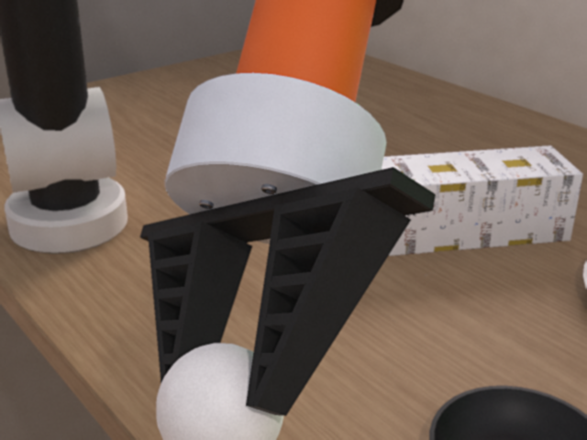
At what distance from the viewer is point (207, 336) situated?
10.74 inches

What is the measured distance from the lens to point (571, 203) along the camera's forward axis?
2.447 feet

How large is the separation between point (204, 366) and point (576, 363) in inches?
17.47

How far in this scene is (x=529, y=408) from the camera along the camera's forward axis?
537 millimetres

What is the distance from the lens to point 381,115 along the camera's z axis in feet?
3.50

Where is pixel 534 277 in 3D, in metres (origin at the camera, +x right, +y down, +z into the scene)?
(0.215, 0.051, 0.710)

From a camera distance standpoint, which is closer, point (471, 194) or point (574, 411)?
point (574, 411)

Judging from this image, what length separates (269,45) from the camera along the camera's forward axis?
0.27 metres

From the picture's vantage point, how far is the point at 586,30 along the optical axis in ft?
3.35

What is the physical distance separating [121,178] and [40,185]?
6.56 inches

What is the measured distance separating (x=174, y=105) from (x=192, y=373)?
897 millimetres

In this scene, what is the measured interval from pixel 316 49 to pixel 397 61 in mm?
1073

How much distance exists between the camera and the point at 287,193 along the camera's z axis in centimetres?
25.0

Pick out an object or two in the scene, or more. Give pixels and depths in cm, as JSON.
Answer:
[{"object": "ball", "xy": [212, 398], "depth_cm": 23.0}]

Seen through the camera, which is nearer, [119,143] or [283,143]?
[283,143]

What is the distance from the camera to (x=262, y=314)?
9.33 inches

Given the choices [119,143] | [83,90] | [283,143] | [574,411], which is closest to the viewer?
[283,143]

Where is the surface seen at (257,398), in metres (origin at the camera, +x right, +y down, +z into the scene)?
(-0.010, 0.051, 0.228)
